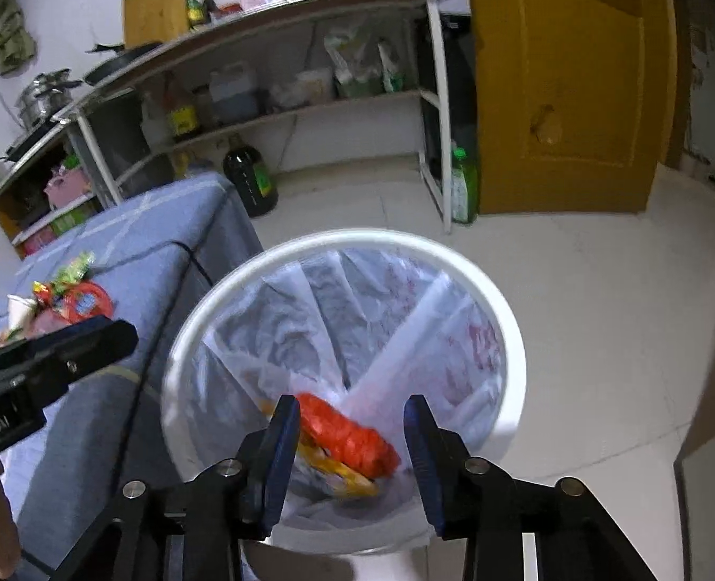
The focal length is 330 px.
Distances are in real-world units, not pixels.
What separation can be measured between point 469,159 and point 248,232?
0.71 metres

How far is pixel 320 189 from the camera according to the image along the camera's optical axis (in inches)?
50.80

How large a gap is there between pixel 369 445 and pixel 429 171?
1075mm

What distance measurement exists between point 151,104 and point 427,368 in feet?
4.01

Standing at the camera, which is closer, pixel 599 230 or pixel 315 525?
pixel 315 525

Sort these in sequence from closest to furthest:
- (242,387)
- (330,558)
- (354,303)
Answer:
(242,387) → (354,303) → (330,558)

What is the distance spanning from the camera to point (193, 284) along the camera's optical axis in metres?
0.30

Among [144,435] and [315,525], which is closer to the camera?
[315,525]

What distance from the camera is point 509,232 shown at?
933 millimetres

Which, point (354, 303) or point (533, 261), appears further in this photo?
point (533, 261)

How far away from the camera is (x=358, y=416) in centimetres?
32.8

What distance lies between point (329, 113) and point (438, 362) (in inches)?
44.19

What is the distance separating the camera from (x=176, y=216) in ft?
1.14

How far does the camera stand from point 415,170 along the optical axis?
1251mm

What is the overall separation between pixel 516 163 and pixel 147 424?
3.469 ft

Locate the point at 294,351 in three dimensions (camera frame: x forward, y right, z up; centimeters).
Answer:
(32.8, -6.5, -6.2)

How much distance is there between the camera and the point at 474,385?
21.5cm

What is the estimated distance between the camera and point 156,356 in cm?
21.5

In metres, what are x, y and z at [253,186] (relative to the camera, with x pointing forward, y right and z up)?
(1.135, -0.380, 0.392)

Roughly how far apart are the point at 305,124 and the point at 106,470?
1242mm

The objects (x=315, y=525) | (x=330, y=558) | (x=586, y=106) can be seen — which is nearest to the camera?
(x=315, y=525)

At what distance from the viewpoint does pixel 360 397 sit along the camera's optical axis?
0.33 m

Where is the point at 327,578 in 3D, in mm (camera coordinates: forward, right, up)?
(356, -45, -439)
